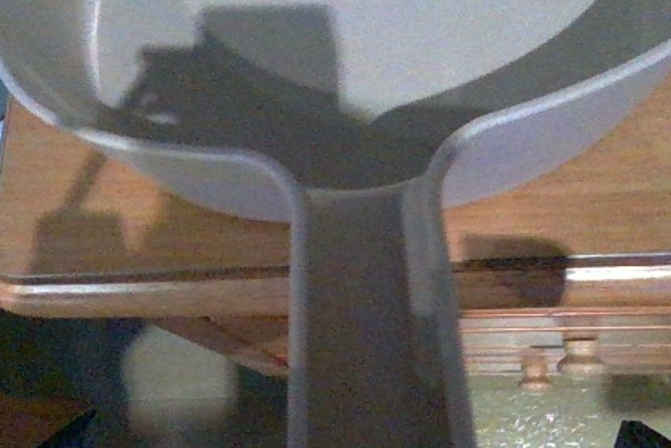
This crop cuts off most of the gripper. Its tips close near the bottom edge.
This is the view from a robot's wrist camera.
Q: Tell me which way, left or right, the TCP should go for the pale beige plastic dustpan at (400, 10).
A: right
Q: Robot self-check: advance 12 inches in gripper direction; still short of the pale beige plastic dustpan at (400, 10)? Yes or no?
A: no
